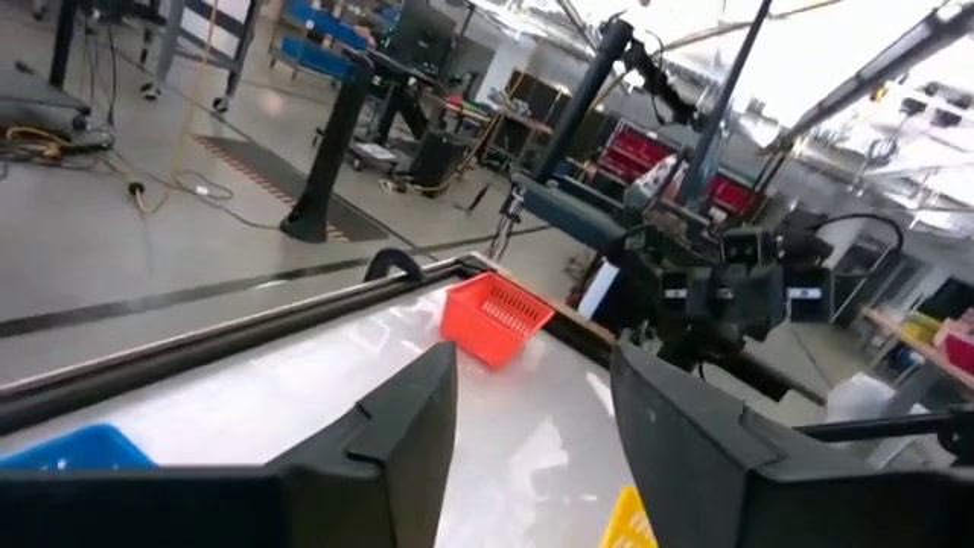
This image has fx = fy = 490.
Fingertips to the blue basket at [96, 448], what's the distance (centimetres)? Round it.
25
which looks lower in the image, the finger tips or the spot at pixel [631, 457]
the spot at pixel [631, 457]
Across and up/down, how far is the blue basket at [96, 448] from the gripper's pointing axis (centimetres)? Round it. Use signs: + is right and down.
(-20, 10)
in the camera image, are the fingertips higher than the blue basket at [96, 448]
yes
